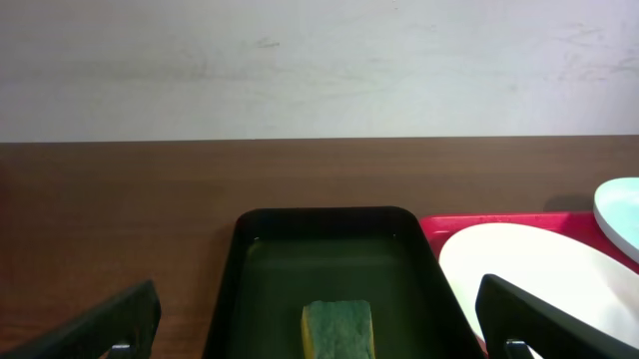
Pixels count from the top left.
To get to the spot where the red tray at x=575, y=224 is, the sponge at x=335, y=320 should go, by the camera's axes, 30 cm to the right, 5 cm up and 14 cm forward.
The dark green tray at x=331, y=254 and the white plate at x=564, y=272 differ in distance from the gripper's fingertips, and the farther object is the white plate.
